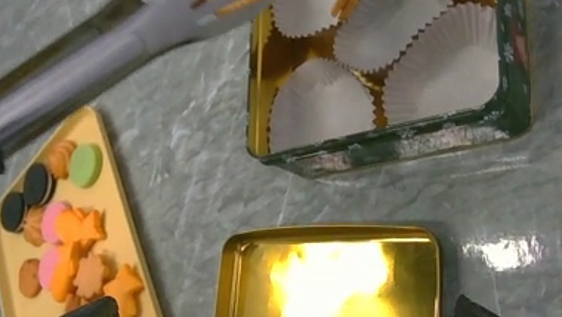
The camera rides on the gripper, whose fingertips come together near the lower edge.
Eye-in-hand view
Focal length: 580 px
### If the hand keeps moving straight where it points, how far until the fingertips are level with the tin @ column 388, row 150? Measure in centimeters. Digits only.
18.5

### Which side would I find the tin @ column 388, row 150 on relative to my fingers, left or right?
right

